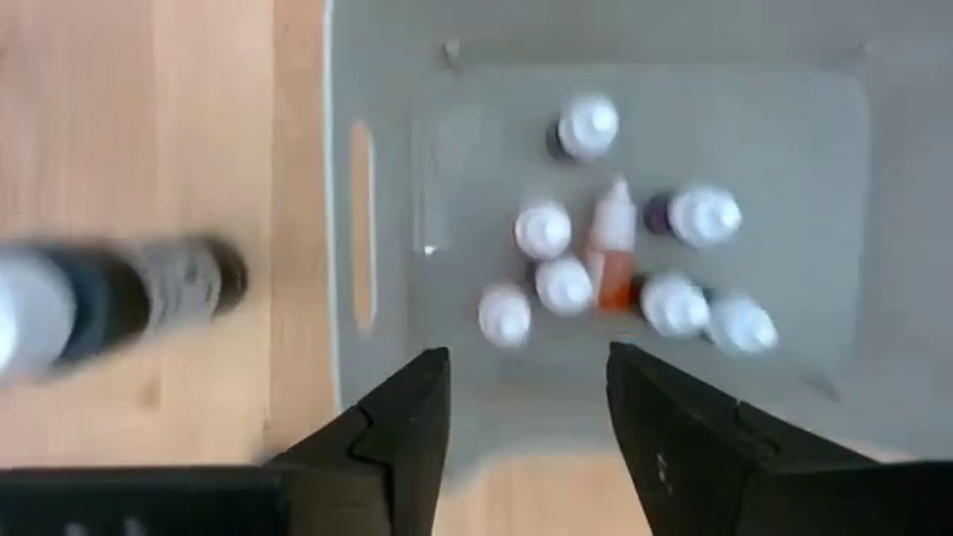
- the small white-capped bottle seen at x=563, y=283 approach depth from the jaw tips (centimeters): 5
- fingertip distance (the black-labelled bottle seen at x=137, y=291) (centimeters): 11
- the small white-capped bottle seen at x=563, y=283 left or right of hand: right
